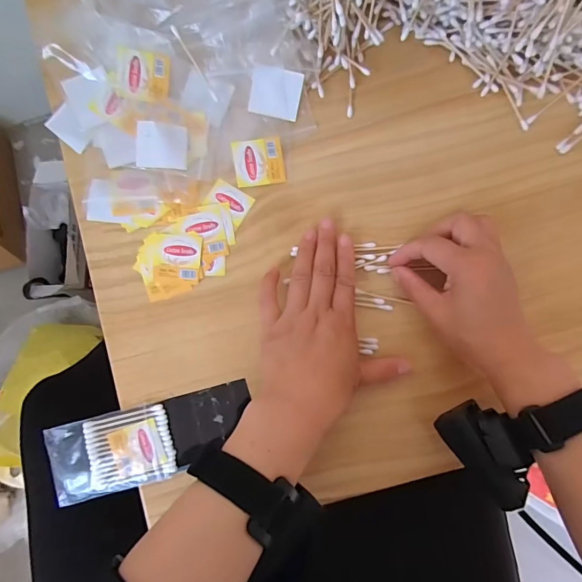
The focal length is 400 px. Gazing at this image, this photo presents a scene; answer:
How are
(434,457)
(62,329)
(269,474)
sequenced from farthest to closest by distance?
(62,329)
(434,457)
(269,474)

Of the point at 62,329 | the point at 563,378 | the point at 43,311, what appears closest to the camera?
the point at 563,378

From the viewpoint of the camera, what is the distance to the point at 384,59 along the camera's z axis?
1.209ft

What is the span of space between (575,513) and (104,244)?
403mm

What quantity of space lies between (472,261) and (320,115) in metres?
0.188

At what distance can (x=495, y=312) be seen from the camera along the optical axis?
0.914ft

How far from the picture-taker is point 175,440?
343 millimetres

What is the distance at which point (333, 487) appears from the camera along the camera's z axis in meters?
0.329

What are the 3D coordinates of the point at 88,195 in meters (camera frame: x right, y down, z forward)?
(-0.183, -0.086, 0.363)

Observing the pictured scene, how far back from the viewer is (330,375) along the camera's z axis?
0.947 ft

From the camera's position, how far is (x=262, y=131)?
36.1cm

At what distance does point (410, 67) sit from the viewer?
36.6 centimetres

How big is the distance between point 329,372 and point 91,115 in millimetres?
302

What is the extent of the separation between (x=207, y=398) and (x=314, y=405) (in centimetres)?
11.3

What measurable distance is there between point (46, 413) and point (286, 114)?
40.2cm

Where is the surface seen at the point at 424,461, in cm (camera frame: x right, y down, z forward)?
(11.2, 14.3, 33.8)

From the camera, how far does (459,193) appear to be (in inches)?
14.00

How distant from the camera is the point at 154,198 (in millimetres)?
361

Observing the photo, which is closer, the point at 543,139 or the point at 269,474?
the point at 269,474

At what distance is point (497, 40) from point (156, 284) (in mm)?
356

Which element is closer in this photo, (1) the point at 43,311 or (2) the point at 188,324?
(2) the point at 188,324

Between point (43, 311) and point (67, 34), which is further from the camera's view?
point (43, 311)

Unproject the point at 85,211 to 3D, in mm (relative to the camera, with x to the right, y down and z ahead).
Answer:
(-187, -72, 365)
